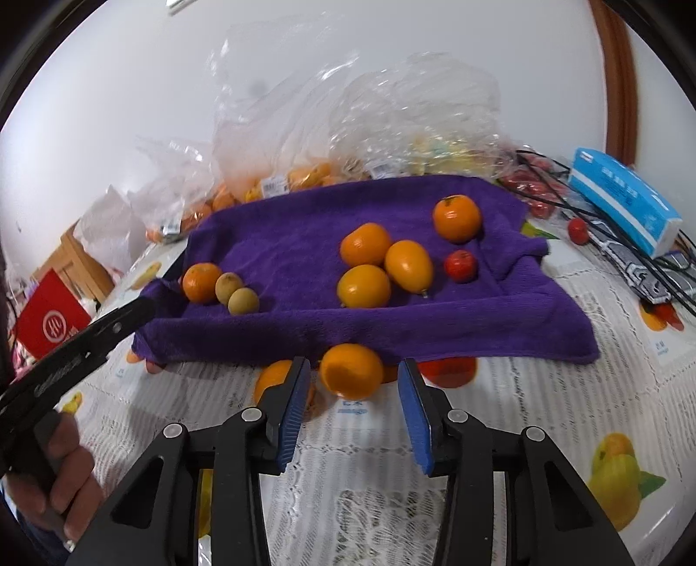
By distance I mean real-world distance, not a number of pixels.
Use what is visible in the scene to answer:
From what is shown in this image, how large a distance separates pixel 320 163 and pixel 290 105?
11.0 centimetres

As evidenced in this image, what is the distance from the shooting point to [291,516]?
0.327 ft

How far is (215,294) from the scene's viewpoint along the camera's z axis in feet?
0.74

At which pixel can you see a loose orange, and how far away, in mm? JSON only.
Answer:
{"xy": [351, 370], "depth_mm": 133}

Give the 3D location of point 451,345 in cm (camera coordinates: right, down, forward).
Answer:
(5.6, 2.8, 14.4)

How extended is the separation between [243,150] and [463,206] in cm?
27.2

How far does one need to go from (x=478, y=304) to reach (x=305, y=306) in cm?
12.6

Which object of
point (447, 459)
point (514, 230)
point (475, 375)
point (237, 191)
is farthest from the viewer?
point (237, 191)

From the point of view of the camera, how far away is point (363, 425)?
13.4 centimetres

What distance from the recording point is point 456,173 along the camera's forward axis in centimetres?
26.7

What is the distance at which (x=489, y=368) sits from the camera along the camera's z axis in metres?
0.14

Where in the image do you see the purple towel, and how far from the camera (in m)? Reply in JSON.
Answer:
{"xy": [279, 261], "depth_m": 0.256}

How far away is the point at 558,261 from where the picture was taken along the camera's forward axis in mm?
188

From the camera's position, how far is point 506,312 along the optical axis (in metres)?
0.13

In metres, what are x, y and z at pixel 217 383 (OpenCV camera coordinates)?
(-0.099, 0.063, 0.170)

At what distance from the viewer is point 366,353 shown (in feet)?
0.45

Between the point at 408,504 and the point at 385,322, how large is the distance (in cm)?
9.6

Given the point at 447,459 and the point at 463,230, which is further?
the point at 463,230

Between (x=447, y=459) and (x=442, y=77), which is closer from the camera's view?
(x=447, y=459)
